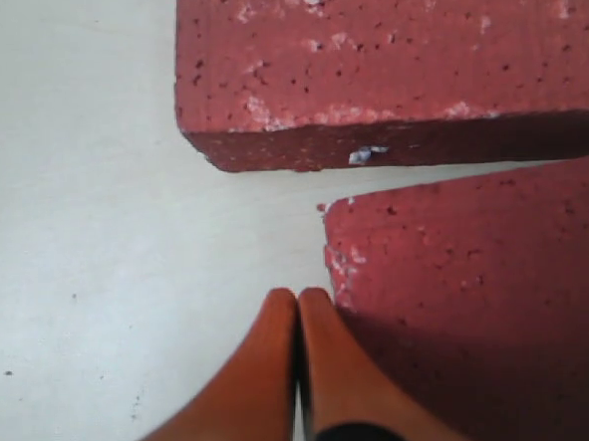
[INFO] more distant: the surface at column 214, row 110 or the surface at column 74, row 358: The surface at column 74, row 358.
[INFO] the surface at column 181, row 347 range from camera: 6.2 inches.
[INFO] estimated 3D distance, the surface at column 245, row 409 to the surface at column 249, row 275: 3.5 inches.
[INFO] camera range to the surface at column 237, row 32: 5.1 inches.
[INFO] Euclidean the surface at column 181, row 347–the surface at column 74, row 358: 1.4 inches.
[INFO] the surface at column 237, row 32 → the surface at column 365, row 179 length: 2.5 inches.
